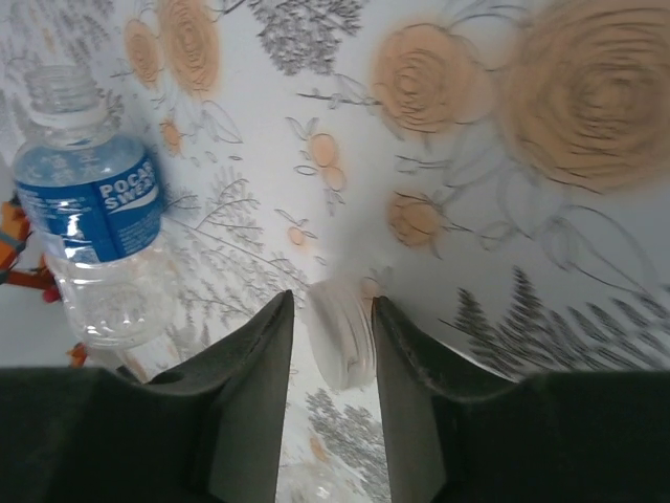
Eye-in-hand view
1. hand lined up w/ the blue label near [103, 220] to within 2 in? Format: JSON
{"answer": false}
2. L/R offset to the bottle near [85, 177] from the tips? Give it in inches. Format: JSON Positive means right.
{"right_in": -4.6}
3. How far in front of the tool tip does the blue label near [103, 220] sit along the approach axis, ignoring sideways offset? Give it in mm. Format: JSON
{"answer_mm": 58}
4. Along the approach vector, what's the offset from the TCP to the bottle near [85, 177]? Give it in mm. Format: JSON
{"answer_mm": 67}
